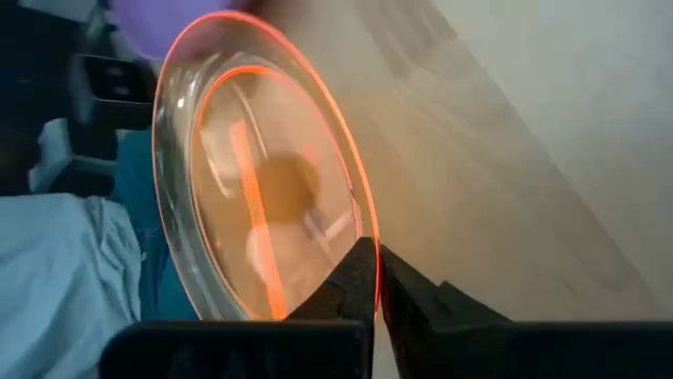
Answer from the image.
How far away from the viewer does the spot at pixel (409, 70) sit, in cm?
14 centimetres
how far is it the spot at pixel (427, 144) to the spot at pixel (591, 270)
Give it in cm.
7 centimetres
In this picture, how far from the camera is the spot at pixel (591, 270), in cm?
10 centimetres
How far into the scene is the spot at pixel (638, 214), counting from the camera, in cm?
10 centimetres
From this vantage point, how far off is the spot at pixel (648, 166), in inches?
4 inches
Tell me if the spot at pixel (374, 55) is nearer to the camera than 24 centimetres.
yes
